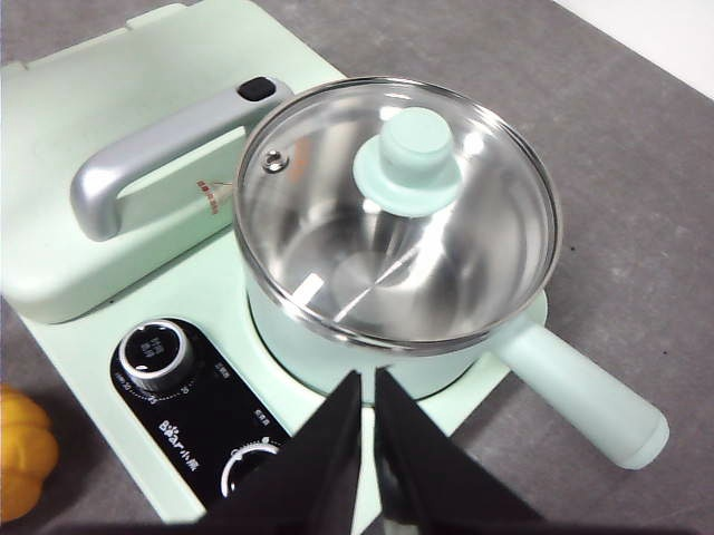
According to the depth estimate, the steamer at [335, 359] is 0.228 m from the camera.
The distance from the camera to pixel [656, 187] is 0.471 m.
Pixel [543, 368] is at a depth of 0.239 m.
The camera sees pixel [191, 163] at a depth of 0.302 m.
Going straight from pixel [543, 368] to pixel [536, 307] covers 0.089 m.
